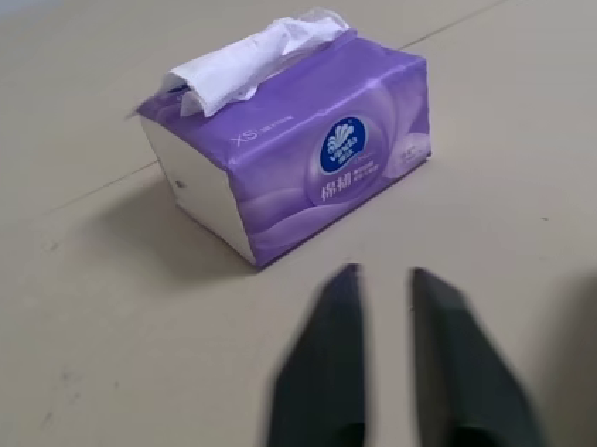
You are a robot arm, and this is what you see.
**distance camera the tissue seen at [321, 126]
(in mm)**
roughly 245 millimeters

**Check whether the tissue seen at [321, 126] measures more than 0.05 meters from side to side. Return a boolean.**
true

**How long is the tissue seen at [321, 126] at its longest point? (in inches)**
roughly 5.6 inches

